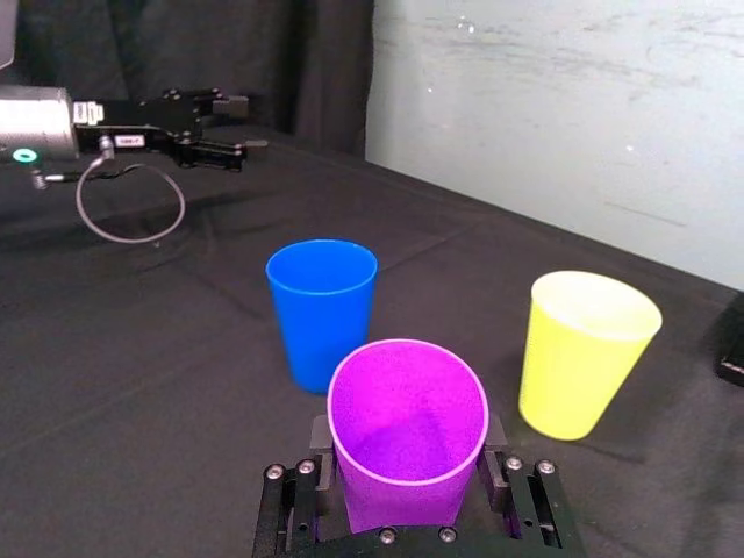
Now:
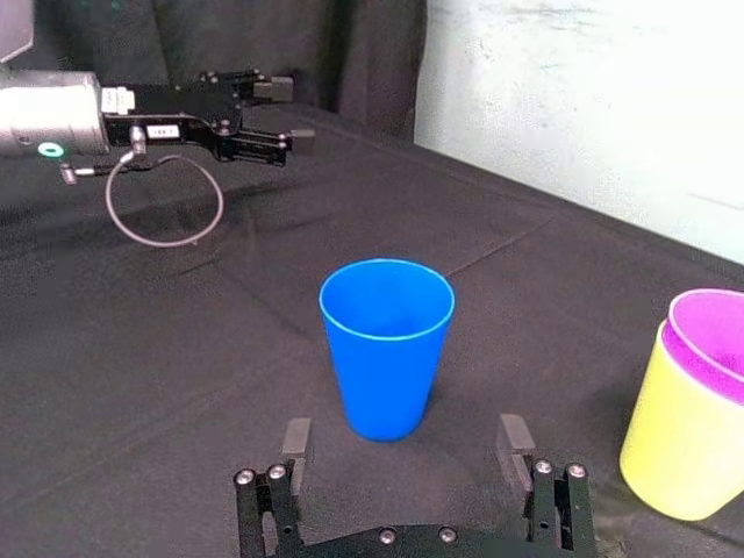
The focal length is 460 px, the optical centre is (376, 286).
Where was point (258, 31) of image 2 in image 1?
[216, 59]
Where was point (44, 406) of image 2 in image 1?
[19, 379]
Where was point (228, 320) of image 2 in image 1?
[189, 306]
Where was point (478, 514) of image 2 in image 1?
hidden
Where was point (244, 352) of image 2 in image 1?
[204, 331]
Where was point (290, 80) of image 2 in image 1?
[245, 99]
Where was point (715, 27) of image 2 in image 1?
[614, 61]
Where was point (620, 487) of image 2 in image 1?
[517, 420]
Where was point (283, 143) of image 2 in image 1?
[238, 151]
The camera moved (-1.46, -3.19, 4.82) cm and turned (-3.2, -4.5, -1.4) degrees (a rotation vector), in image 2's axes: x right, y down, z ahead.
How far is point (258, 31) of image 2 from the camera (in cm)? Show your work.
In image 1: (216, 59)
Lens distortion: small
Without the rotation = (216, 59) rotated by (3.2, 4.5, 1.4) degrees = (257, 29)
Disparity in y = 29 − 31 = -2 px, too small to triangulate
Estimated depth ≈ 74.4 cm
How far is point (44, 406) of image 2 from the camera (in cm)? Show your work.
In image 1: (19, 379)
Lens distortion: small
Without the rotation = (19, 379) rotated by (3.2, 4.5, 1.4) degrees = (75, 340)
Disparity in y = 340 − 406 = -66 px
Pixels from centre = 340 − 286 = 54 px
Depth = (focal length × move down − pixels from centre × move ahead) ÷ disparity = (460 × (-3.19) − 54 × 4.82) ÷ (-66) = (-1467.4 − 260.28) ÷ (-66) = -1727.68 ÷ (-66) = 26.2 cm
